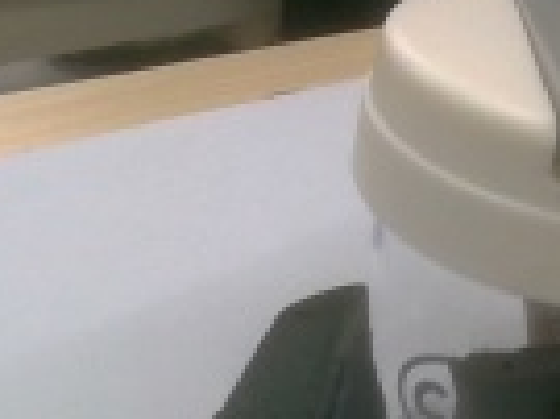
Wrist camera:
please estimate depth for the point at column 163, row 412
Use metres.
0.244 m

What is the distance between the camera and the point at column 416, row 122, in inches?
5.8 in

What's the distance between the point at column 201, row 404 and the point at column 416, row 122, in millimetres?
128 mm

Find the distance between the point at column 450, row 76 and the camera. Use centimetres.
14.4 cm

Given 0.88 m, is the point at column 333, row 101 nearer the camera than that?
yes

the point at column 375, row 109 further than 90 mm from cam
yes

